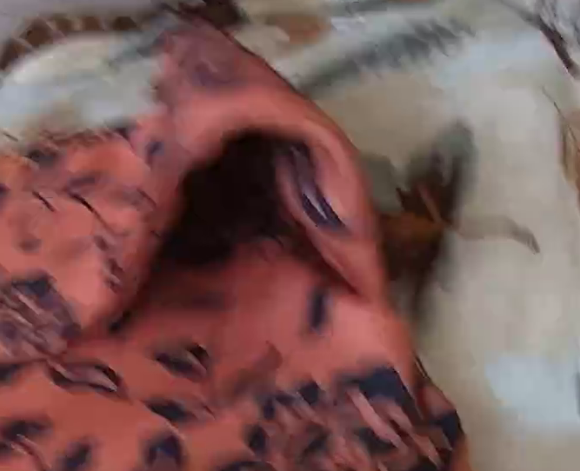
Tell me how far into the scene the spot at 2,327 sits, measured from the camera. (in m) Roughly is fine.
Around 0.15 meters.
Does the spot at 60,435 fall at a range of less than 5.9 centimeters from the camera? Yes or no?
No.
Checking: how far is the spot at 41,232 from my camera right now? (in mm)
Around 192 millimeters.
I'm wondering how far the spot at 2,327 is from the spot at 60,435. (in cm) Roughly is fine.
Around 5 centimeters.
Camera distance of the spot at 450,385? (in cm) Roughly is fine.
Around 12 centimeters.
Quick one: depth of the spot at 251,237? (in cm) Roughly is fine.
Around 16 centimeters.
